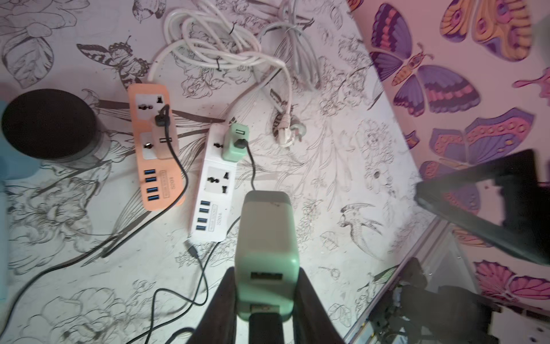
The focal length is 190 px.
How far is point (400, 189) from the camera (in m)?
0.509
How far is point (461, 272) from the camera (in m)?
0.558
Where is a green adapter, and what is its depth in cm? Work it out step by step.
Position in the image: (266, 253)
Opposite edges: (235, 255), (298, 256)
Apparent size = √((298 - 235)² + (256 - 255)²) = 63 px
Real size ≈ 2.4 cm
Depth = focal length · real size / apparent size = 190 · 2.4 / 63 = 7.2 cm
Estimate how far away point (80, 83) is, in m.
0.254
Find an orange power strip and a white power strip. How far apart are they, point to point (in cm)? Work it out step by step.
Orange power strip: at (159, 172), depth ≈ 24.9 cm
White power strip: at (209, 227), depth ≈ 26.5 cm
Offset across the image ≈ 9.2 cm
Depth offset = 26.5 - 24.9 = 1.6 cm
Total distance = √(offset across the image² + depth offset²) = √(9.2² + 1.6²) = 9.3 cm
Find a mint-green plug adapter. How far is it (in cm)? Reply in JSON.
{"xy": [233, 153], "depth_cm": 25.0}
